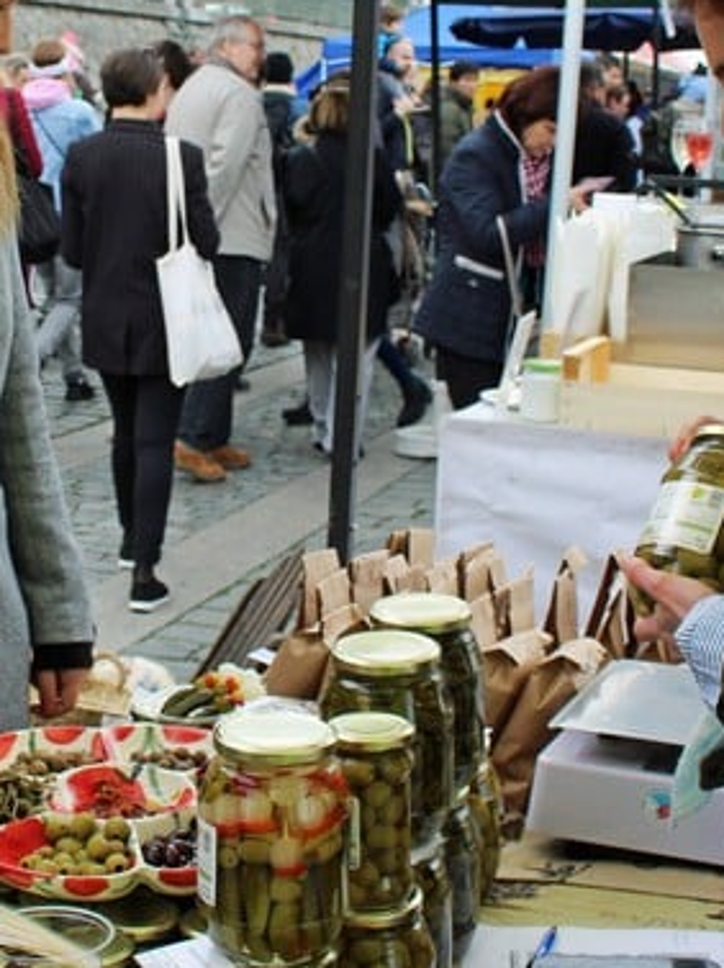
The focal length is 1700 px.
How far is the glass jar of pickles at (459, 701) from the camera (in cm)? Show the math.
Endpoints: (382, 598), (475, 790)
Real size ≈ 26.4 cm
Size in pixels = √((475 - 382)² + (790 - 598)²) = 213 px
Distance = focal length × real size / size in pixels = 1700 × 26.4 / 213 = 210.7 cm
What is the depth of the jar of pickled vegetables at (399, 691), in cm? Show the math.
Endpoints: (387, 630), (419, 850)
Real size ≈ 25.3 cm
Size in pixels = √((419 - 387)² + (850 - 630)²) = 222 px
Distance = focal length × real size / size in pixels = 1700 × 25.3 / 222 = 193.7 cm
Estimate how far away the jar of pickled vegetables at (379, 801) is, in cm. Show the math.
Endpoints: (368, 712), (386, 912)
Real size ≈ 20.4 cm
Size in pixels = √((386 - 368)² + (912 - 712)²) = 201 px
Distance = focal length × real size / size in pixels = 1700 × 20.4 / 201 = 172.5 cm
